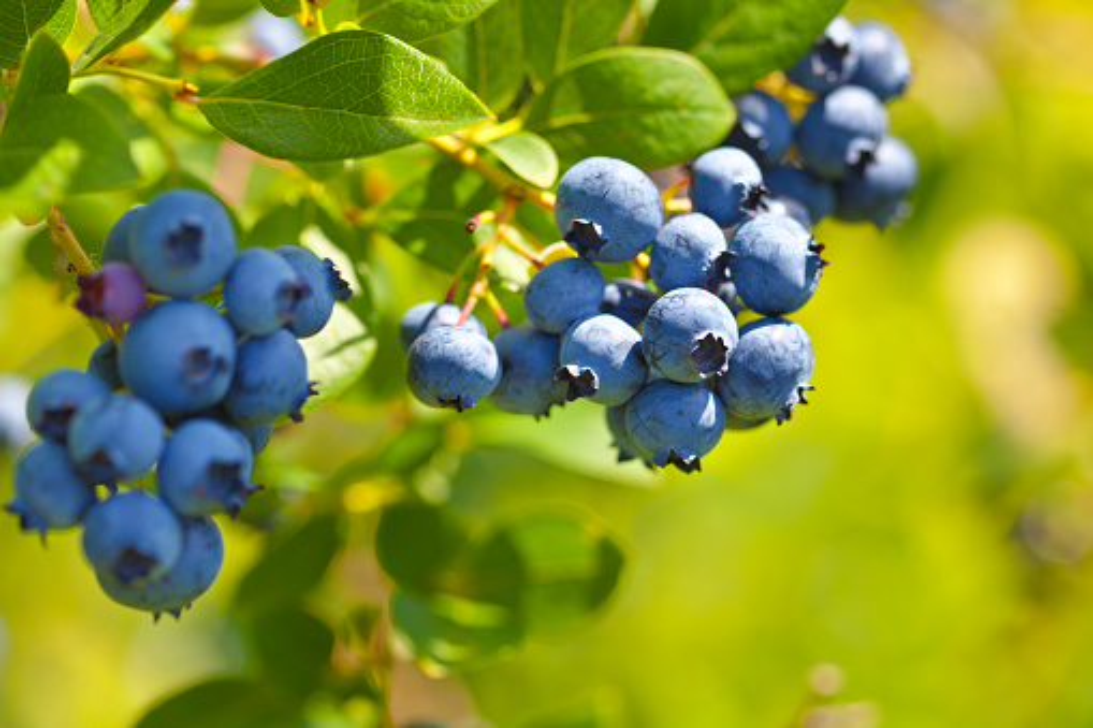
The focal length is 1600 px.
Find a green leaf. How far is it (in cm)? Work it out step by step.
Pixel: (342, 99)
Endpoints: (202, 110), (469, 91)
Size in pixels = √((469 - 202)² + (110 - 91)²) = 268 px
Physical size ≈ 3.4 cm
Depth = focal length × physical size / size in pixels = 1600 × 3.4 / 268 = 20.3 cm
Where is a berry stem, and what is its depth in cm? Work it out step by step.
Pixel: (492, 172)
Endpoints: (432, 138), (552, 209)
Size in pixels = √((552 - 432)² + (209 - 138)²) = 139 px
Physical size ≈ 2.1 cm
Depth = focal length × physical size / size in pixels = 1600 × 2.1 / 139 = 24.2 cm
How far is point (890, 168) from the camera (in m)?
0.260
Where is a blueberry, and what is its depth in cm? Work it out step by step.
Pixel: (177, 576)
Endpoints: (121, 604), (222, 542)
Size in pixels = √((222 - 121)² + (604 - 542)²) = 119 px
Physical size ≈ 1.4 cm
Depth = focal length × physical size / size in pixels = 1600 × 1.4 / 119 = 18.8 cm
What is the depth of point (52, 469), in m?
0.186
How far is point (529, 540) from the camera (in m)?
0.297
